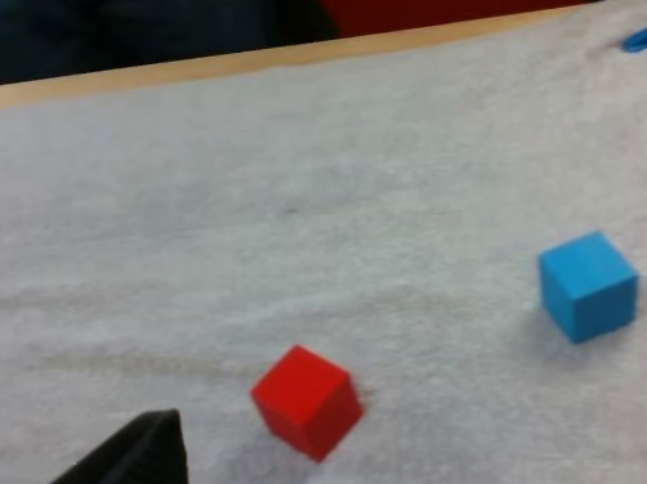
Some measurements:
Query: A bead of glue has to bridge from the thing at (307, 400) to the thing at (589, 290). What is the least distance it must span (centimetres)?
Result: Roughly 11 cm.
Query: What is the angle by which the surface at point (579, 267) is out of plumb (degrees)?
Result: Roughly 89 deg.
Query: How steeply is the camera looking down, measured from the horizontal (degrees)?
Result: Roughly 42 deg.
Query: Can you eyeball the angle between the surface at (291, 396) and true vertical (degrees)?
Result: Roughly 88 deg.
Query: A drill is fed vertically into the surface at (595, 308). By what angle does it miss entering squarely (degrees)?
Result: Roughly 89 deg.
